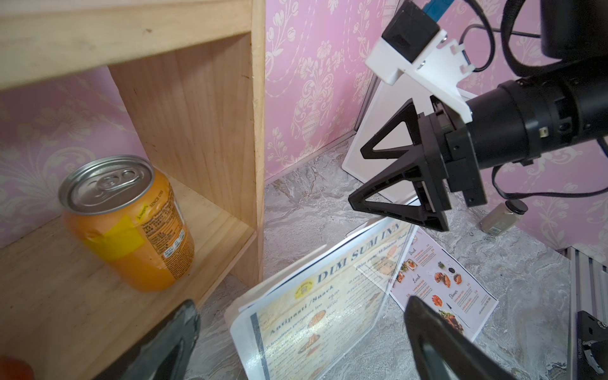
The lateral shift required before the jaws line up with the glossy orange can located at x=117, y=197 is 122 millimeters to the left.
The approach-axis offset between the TCP and the glossy orange can located at x=117, y=197 is 61 millimeters.
